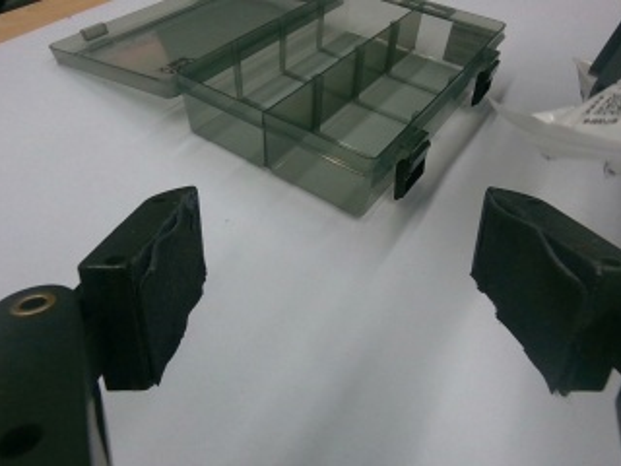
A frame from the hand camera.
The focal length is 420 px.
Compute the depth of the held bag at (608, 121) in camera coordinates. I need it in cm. That's 14.8 cm.
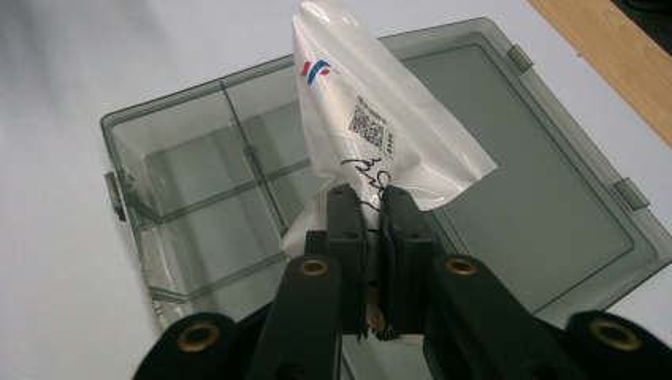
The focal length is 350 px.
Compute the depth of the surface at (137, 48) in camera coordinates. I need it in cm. That's 24.5 cm.
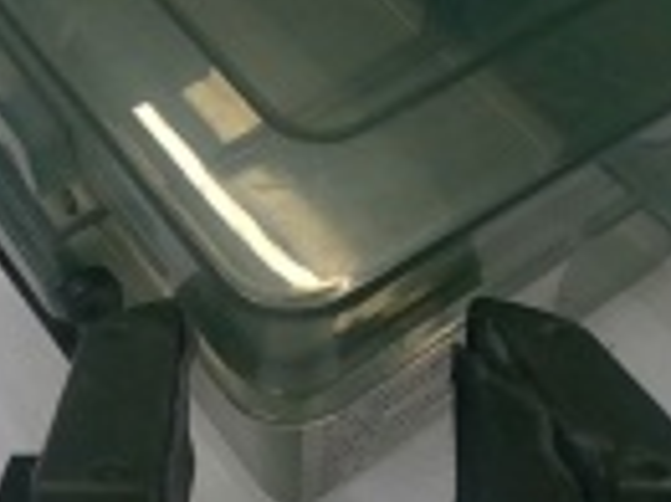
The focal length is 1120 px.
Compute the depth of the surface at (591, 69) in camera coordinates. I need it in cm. That's 10.3 cm.
